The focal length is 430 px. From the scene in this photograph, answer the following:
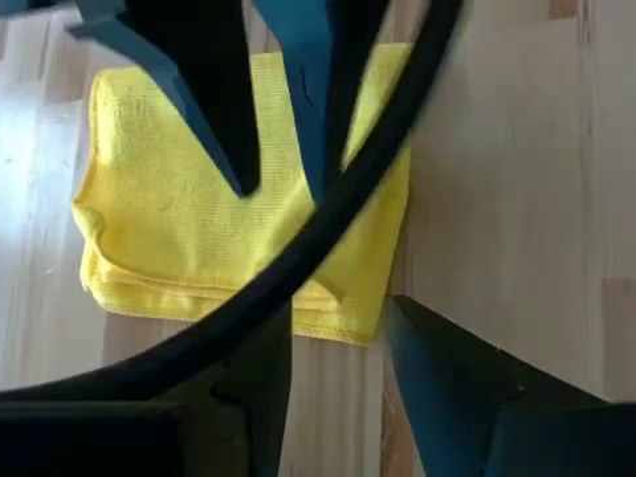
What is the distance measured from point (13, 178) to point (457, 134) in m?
0.312

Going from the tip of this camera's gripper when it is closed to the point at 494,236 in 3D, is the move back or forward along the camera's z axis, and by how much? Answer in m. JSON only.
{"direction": "forward", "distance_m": 0.096}

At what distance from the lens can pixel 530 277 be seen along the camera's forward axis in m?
0.198

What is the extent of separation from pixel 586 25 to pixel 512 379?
0.213 m

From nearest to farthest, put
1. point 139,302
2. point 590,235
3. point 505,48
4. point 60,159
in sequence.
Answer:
point 590,235, point 505,48, point 139,302, point 60,159

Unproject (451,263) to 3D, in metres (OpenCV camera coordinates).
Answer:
(0.065, 0.012, 0.210)

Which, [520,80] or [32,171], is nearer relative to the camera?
[520,80]

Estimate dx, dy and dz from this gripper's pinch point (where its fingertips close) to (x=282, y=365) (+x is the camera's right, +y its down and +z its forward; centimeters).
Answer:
(-1.4, 0.4, -2.7)

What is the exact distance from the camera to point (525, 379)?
0.214ft

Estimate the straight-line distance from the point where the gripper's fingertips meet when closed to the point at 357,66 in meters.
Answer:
0.072

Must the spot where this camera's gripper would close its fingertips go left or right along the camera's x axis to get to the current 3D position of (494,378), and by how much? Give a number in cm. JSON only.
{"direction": "right", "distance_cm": 1.9}

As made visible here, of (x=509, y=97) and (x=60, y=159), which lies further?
(x=60, y=159)

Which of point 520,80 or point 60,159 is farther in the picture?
point 60,159

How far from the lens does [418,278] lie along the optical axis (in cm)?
21.3

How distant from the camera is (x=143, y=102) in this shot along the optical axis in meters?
0.253

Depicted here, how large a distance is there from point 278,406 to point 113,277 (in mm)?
198

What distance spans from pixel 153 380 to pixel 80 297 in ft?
0.826

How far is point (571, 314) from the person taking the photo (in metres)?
0.191

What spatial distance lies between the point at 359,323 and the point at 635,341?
0.117 m

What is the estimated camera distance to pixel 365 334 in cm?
21.2

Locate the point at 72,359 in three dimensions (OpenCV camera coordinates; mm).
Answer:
(-159, 78, 271)

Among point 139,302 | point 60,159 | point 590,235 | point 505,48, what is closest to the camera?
point 590,235

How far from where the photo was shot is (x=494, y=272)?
20.3 cm

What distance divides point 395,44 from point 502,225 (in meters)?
0.111

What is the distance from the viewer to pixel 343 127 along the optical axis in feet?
0.445

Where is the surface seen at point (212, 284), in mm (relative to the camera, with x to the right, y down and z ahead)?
(-57, 25, 231)

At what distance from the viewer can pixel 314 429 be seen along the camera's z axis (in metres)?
0.217
